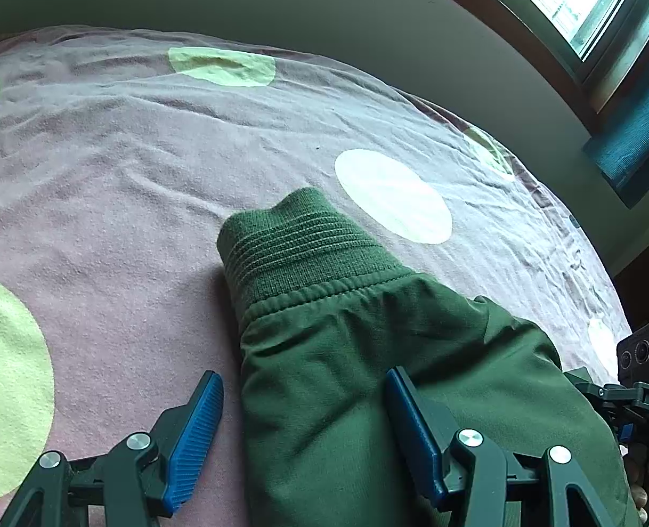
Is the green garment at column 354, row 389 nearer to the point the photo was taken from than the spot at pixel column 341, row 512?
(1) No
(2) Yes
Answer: (1) No
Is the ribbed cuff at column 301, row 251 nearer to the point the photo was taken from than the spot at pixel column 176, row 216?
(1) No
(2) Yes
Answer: (2) Yes
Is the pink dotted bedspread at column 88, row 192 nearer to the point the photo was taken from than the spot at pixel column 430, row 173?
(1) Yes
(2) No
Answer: (1) Yes
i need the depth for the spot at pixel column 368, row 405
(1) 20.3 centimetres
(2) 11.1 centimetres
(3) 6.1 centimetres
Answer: (2) 11.1 centimetres
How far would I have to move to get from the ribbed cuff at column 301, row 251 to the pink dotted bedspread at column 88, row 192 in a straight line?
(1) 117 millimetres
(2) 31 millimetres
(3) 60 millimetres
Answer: (1) 117 millimetres
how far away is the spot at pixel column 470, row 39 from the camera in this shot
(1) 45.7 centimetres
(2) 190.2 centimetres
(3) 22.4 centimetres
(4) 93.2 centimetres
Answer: (1) 45.7 centimetres
